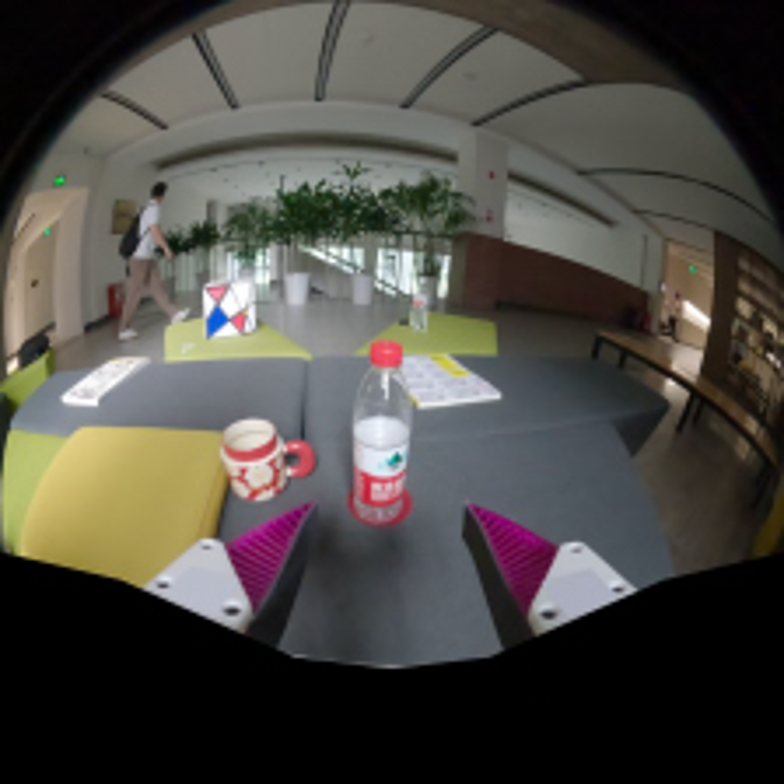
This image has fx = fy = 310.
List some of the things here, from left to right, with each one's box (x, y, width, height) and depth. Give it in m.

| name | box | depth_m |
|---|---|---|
| green ottoman | [164, 318, 148, 46] | 1.027 |
| green potted plant | [186, 220, 34, 70] | 4.777 |
| red and white mug | [220, 420, 95, 80] | 0.355 |
| green potted plant | [220, 203, 53, 77] | 5.080 |
| green potted plant | [273, 182, 63, 122] | 3.205 |
| green potted plant | [332, 161, 56, 143] | 3.478 |
| plastic water bottle | [354, 340, 59, 185] | 0.308 |
| green ottoman | [354, 312, 143, 45] | 1.318 |
| plastic water bottle | [410, 294, 17, 38] | 1.301 |

